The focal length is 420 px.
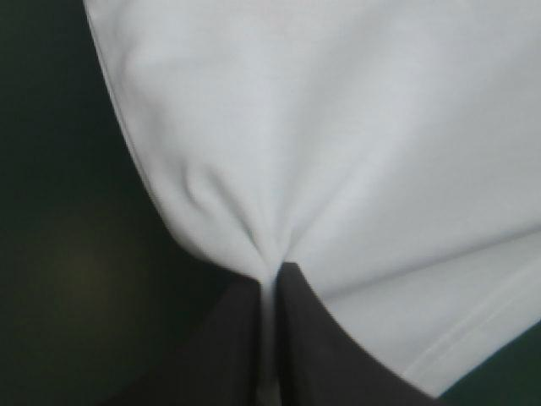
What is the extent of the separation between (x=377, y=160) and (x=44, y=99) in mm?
177

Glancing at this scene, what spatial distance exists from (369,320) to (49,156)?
183 millimetres

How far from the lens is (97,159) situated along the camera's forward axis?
229 millimetres

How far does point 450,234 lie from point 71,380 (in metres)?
0.213

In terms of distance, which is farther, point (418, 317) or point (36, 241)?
point (36, 241)

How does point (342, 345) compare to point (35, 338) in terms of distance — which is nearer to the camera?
point (342, 345)

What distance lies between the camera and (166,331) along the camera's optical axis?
236 millimetres

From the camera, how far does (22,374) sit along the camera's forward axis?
233 millimetres

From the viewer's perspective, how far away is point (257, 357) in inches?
4.10

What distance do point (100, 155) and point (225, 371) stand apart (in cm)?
18.8

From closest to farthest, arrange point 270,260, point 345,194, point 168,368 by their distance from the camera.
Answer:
point 168,368, point 270,260, point 345,194

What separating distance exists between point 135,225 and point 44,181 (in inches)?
2.12

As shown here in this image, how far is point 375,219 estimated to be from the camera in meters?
0.168

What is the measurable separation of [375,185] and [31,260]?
18.7 cm

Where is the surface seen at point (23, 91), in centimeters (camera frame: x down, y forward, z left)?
(-4.8, 22.5, 13.0)

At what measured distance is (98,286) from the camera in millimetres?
233

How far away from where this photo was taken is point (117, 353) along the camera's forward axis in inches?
9.25

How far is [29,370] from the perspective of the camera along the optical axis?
0.233 meters

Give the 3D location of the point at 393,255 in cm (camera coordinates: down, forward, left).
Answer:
(2.9, 16.7, -5.0)

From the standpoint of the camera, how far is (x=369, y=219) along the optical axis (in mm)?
167

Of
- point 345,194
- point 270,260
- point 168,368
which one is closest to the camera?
point 168,368

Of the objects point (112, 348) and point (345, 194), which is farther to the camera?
point (112, 348)

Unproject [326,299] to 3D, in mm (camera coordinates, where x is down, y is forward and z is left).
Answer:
(45, 160, -23)
